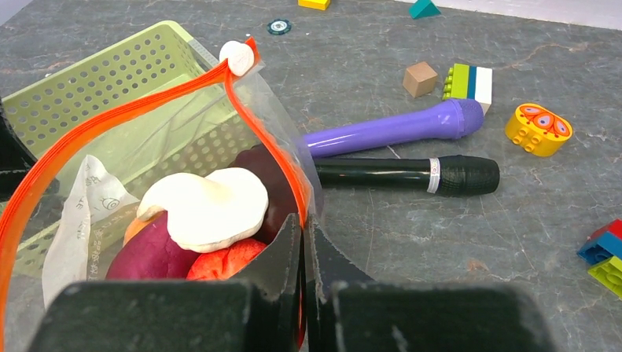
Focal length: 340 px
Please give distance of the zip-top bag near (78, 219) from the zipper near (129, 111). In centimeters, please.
roughly 7.7 centimeters
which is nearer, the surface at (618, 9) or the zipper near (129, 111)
the zipper near (129, 111)
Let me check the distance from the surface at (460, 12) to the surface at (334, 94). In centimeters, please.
roughly 27.8 centimeters
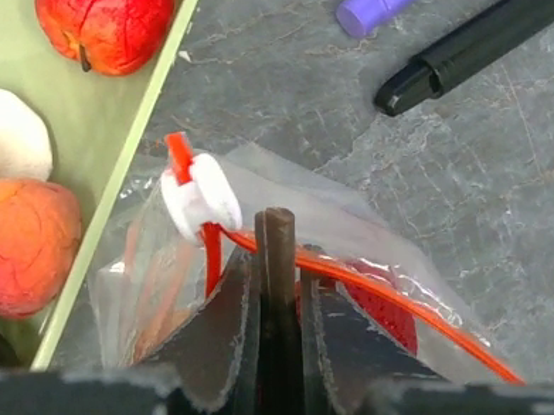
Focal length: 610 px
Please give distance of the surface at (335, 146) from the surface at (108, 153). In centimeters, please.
roughly 13.6 centimeters
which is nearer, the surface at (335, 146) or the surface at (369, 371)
the surface at (369, 371)
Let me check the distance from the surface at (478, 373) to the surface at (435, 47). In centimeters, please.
roughly 20.9 centimeters
